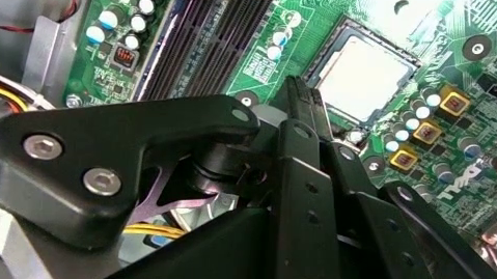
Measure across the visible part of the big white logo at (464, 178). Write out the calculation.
Physical span ~ 2.6 cm
Endpoints: (443, 199), (478, 166)
Span in pixels = sqrt((478 - 443)**2 + (199 - 166)**2) = 48 px
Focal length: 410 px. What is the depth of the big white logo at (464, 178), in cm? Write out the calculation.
Depth = focal length * physical span / span in pixels = 410 * 2.6 / 48 = 22.2 cm
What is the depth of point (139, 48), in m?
0.182
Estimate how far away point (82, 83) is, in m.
0.198
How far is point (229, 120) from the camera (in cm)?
11.0
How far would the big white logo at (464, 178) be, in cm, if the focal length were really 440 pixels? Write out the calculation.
Depth = focal length * physical span / span in pixels = 440 * 2.6 / 48 = 23.8 cm
